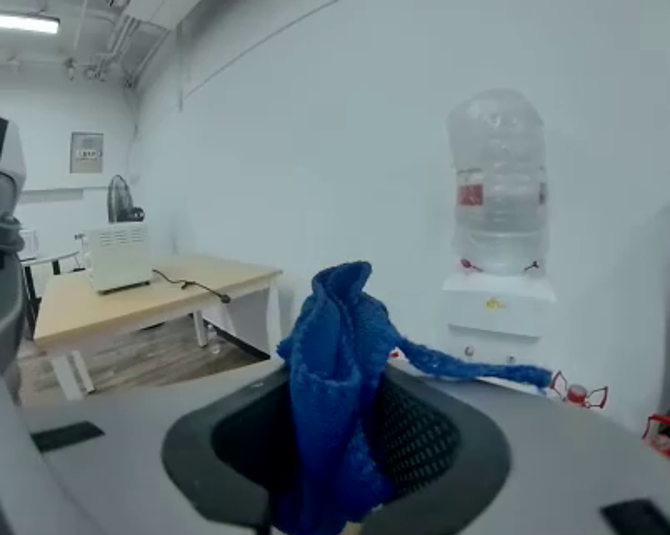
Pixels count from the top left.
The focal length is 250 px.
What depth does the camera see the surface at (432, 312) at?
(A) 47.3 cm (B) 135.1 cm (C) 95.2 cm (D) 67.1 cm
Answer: (C)
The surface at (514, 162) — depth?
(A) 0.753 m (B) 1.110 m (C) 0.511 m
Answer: (C)
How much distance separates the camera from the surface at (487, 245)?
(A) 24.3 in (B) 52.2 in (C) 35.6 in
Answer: (A)
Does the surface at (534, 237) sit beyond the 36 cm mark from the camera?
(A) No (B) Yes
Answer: (B)
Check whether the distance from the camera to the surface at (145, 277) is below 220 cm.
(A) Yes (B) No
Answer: (A)
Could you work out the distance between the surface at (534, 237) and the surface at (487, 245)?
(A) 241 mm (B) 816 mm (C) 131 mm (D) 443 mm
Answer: (C)
